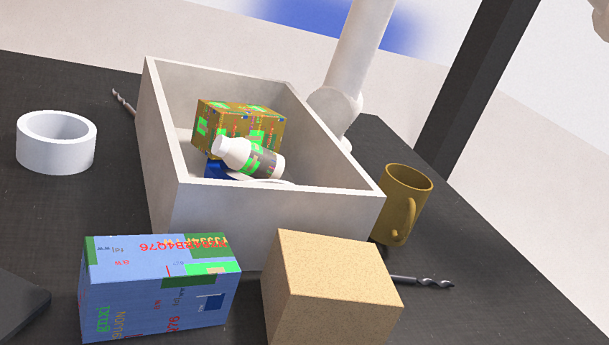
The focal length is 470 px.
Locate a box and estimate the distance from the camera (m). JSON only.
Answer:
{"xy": [236, 125], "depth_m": 0.716}

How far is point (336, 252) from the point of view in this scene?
0.531m

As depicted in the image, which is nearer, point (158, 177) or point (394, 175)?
point (158, 177)

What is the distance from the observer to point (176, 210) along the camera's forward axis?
1.618 ft

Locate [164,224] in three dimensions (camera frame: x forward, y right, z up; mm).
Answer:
(523, -154, -58)

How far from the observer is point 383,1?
78.7 cm

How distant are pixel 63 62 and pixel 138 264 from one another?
684 millimetres

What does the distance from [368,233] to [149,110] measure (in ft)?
1.171

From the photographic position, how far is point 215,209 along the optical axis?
1.676 feet

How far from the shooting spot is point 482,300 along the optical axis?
0.680m

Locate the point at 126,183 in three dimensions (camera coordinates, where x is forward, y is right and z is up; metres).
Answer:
(0.656, -0.247, -0.015)

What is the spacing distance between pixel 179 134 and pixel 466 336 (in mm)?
552

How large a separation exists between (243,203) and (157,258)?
0.115 m

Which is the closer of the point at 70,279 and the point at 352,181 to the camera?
the point at 70,279

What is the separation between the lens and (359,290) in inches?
19.15

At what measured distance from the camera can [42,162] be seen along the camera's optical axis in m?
0.610

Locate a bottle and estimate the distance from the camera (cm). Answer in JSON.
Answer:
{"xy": [248, 157], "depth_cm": 66.6}

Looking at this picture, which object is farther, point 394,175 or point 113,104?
point 113,104

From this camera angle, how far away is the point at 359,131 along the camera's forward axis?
113.7 centimetres
